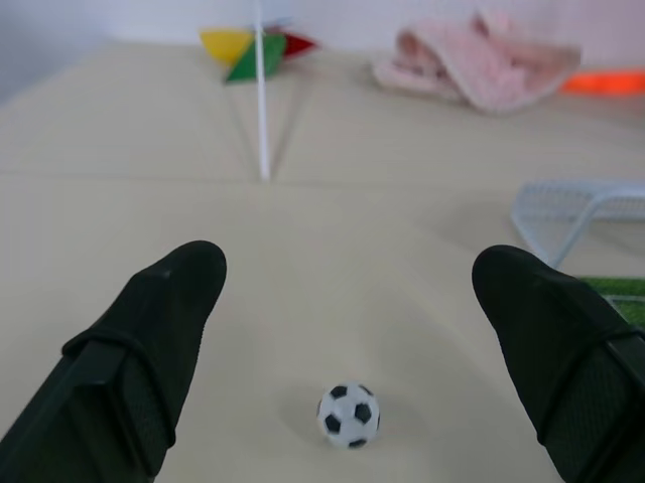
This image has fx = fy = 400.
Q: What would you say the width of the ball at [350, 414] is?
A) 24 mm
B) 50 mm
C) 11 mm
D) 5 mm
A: A
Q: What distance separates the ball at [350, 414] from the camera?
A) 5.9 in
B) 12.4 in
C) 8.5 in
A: A
